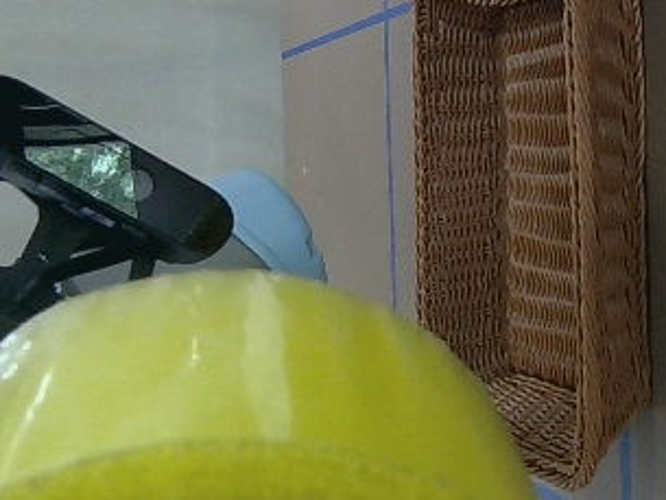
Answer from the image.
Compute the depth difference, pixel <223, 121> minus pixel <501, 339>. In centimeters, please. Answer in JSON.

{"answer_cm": 92.4}

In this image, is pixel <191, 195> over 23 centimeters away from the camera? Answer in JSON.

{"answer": true}

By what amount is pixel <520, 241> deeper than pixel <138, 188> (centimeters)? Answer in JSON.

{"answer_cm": 43.1}

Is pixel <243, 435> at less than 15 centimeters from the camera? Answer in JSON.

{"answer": true}

